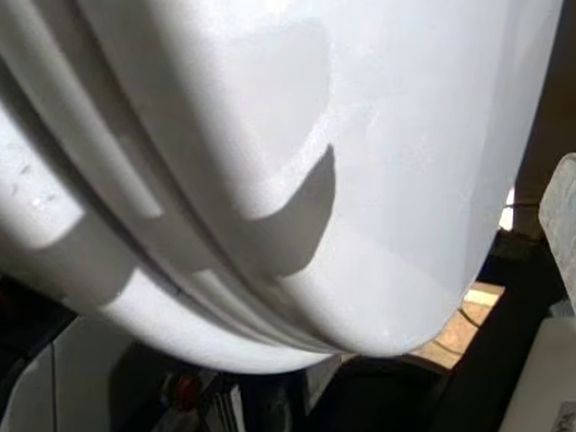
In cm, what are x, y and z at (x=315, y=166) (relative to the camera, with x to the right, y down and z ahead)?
(0.5, -0.9, 16.1)

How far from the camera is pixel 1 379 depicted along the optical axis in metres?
0.377

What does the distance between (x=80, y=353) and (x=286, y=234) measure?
289 mm

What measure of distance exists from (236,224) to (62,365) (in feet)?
0.937

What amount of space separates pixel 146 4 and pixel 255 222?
0.052m

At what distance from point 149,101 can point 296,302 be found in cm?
7.3

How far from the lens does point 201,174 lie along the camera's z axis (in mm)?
139

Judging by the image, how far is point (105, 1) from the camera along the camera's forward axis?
0.111 m

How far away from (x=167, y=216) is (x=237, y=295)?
0.119 feet

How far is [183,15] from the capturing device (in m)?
0.114

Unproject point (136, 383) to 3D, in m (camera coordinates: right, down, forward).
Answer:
(-0.091, 0.100, 0.479)

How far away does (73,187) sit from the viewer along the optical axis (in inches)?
5.80

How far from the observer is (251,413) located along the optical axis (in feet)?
2.393

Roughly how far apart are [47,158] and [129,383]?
0.350 meters

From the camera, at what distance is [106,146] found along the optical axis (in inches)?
5.28

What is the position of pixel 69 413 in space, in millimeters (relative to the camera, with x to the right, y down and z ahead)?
(-116, 105, 420)

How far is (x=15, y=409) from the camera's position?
1.242 feet

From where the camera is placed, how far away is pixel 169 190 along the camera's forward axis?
0.476 feet
